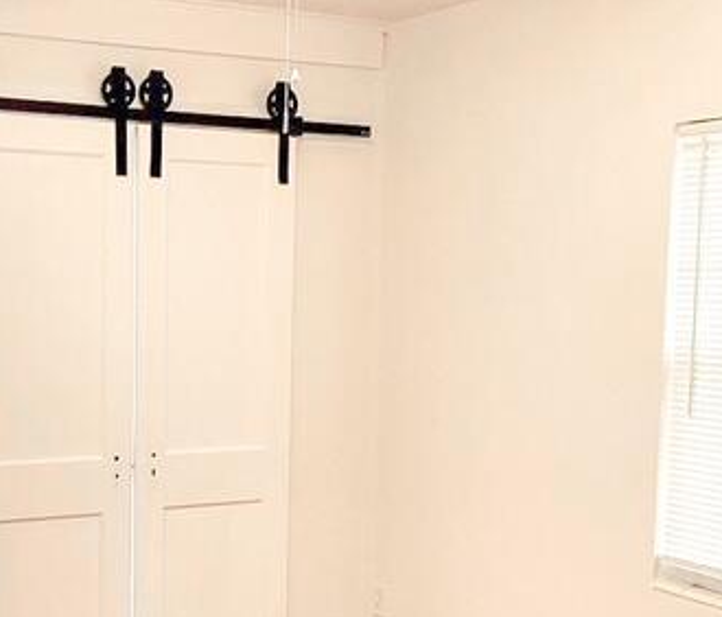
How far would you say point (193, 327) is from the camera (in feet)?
14.0

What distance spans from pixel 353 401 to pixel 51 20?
1767 mm

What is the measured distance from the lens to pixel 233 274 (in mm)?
4333

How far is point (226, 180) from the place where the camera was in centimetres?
432

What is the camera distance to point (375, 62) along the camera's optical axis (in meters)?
4.67

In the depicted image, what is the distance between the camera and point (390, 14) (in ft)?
14.7

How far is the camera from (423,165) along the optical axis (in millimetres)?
4517

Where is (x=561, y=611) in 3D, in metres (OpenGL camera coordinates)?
(0.63, -0.95, -3.88)

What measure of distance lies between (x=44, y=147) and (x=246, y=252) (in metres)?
0.81

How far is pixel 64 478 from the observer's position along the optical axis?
4.01 m

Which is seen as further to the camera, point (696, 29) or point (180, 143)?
point (180, 143)

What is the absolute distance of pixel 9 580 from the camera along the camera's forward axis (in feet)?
12.8

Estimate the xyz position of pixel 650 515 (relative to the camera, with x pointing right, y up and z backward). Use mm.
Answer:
(824, -594, -3568)

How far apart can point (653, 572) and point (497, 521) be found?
680mm

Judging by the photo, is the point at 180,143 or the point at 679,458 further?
the point at 180,143

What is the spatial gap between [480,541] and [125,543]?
1221 mm

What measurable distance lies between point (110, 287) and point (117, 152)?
1.49 feet

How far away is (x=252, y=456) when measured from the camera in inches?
173

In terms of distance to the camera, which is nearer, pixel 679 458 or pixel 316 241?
pixel 679 458

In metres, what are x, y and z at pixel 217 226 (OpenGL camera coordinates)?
(-0.50, 0.29, -4.30)

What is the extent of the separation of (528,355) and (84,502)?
1554mm
